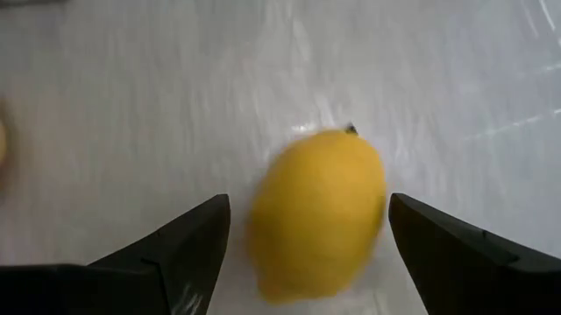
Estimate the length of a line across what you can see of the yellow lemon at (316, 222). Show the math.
Physical size ≈ 6.7 cm
Endpoints: (303, 137), (329, 295)
Size in pixels = √((329 − 303)² + (295 − 137)²) = 160 px
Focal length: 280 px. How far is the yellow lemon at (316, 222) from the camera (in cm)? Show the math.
Depth = focal length × physical size ÷ size in pixels = 280 × 6.7 ÷ 160 = 11.7 cm
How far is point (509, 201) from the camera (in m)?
0.15
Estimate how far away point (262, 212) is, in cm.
12.1
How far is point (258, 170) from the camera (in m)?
0.14
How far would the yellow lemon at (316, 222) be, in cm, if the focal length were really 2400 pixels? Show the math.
Depth = focal length × physical size ÷ size in pixels = 2400 × 6.7 ÷ 160 = 100.5 cm
